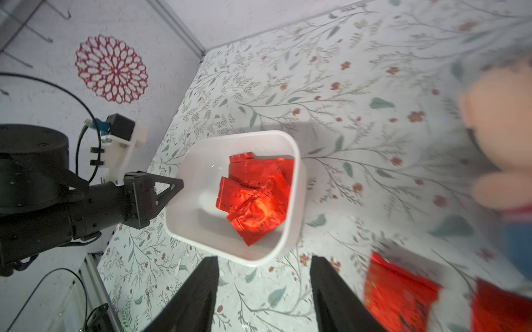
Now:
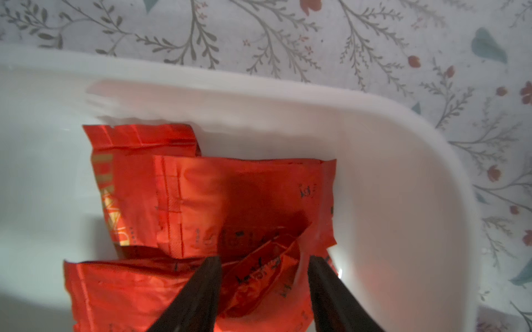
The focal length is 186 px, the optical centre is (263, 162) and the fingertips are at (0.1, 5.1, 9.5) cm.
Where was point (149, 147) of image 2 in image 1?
[240, 158]
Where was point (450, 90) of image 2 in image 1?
[360, 126]
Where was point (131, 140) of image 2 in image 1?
[238, 159]
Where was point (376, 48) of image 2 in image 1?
[321, 119]
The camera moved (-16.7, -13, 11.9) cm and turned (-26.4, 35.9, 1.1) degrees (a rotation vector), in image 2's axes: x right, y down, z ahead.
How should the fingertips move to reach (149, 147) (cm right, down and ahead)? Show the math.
Same point in image 1: (240, 158)
Lens distortion: small
With the camera's turn undone = (240, 158) rotated by (26.4, -35.9, -1.1) degrees = (67, 42)
Parallax in y = 42 - 147 = -105 px
Pixels from centre = 42 - 162 = -120 px
Depth = (focal length * move down - pixels from centre * move ahead) / parallax = (186 * (-13) - (-120) * 11.9) / (-105) = (-2418 - (-1428)) / (-105) = -990 / (-105) = 9.4 cm
Right of the camera = (x - centre x) * depth / focal length = (149 - 263) * 9.4 / 186 = -5.8 cm
Down from the camera = (y - centre y) * depth / focal length = (147 - 162) * 9.4 / 186 = -0.8 cm
Offset = (right, down, depth) - fingertips = (-5.8, -0.8, 9.4) - (0.1, 5.1, 9.5) = (-5.9, -5.9, -0.1) cm
Between the fingers? no
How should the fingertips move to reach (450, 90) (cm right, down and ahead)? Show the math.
Same point in image 1: (360, 126)
Lens distortion: small
With the camera's turn undone = (360, 126) rotated by (26.4, -35.9, -1.1) degrees = (238, 28)
Parallax in x = 238 - 450 = -212 px
Pixels from centre = 238 - 263 = -25 px
Depth = (focal length * move right - pixels from centre * move ahead) / parallax = (186 * (-16.7) - (-25) * 11.9) / (-212) = (-3106.2 - (-297.5)) / (-212) = -2808.7 / (-212) = 13.2 cm
Right of the camera: about 13.3 cm
Down from the camera: about -4.9 cm
Offset = (right, down, depth) - fingertips = (13.3, -4.9, 13.2) - (0.1, 5.1, 9.5) = (13.2, -10.0, 3.7) cm
Between the fingers? no
